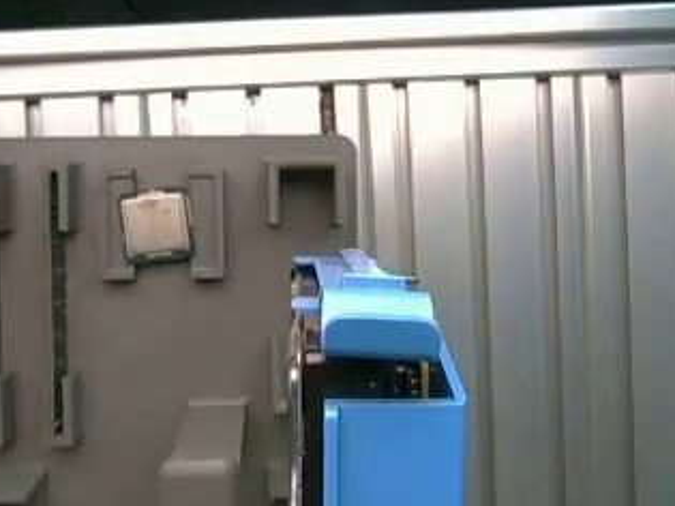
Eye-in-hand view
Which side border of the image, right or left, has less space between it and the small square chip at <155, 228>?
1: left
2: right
1
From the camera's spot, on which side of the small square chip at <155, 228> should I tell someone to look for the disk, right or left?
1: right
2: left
1
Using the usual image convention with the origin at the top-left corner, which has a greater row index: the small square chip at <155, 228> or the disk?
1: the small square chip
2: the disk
2
